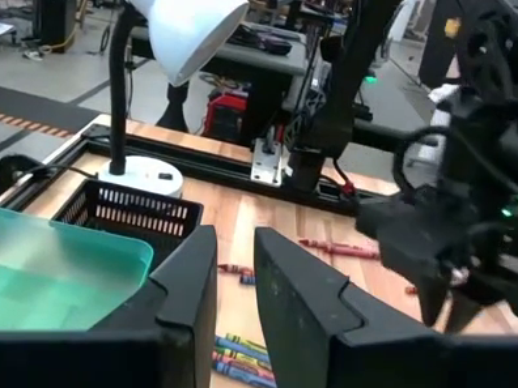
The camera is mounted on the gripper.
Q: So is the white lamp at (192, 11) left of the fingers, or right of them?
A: left
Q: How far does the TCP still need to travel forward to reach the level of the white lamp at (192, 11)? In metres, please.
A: 0.388 m
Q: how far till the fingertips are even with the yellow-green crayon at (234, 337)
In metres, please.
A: 0.240 m
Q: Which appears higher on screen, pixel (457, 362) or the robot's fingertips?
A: the robot's fingertips
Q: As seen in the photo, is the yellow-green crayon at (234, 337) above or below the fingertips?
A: below
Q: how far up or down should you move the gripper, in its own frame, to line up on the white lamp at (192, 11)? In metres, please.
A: up 0.062 m
